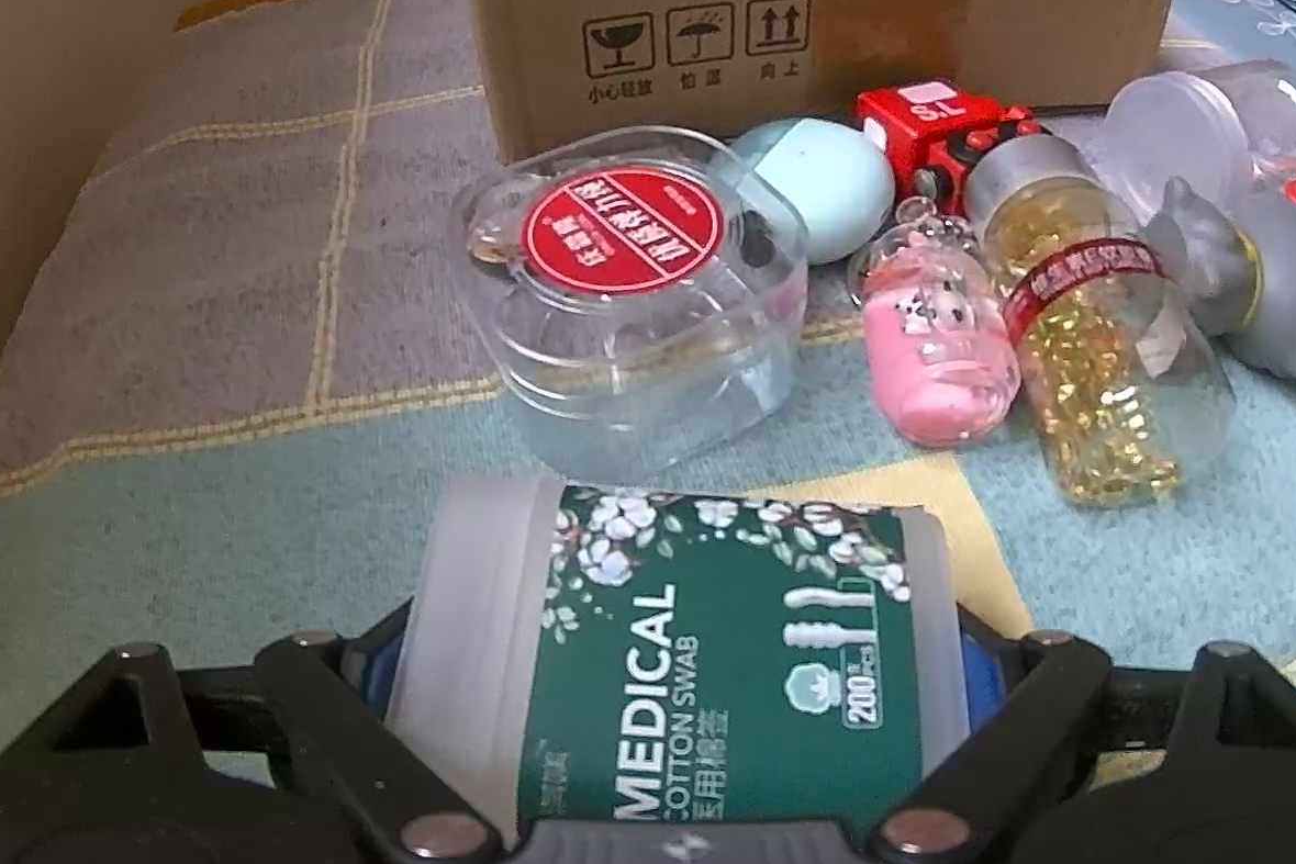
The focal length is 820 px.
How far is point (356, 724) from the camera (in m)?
0.076
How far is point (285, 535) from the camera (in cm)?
17.1
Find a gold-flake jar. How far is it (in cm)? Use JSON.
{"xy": [1124, 383], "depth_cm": 15.3}
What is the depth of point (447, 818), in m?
0.062
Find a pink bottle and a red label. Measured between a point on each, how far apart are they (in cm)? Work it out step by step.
Pink bottle: pixel (941, 354), depth ~ 17.6 cm
Red label: pixel (612, 229), depth ~ 17.6 cm
Gap in the image plane ~ 7.8 cm
Depth gap = 17.6 - 17.6 = 0.0 cm
Distance = sqrt(gap in the image plane**2 + depth gap**2) = sqrt(7.8**2 + 0.0**2) = 7.8 cm
